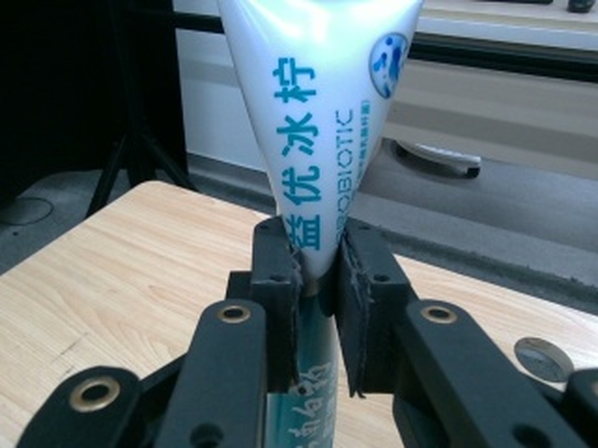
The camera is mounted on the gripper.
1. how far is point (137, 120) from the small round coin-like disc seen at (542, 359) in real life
About 1.38 metres.
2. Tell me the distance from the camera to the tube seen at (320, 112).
About 0.07 metres.
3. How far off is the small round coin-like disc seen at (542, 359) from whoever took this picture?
About 0.39 metres.
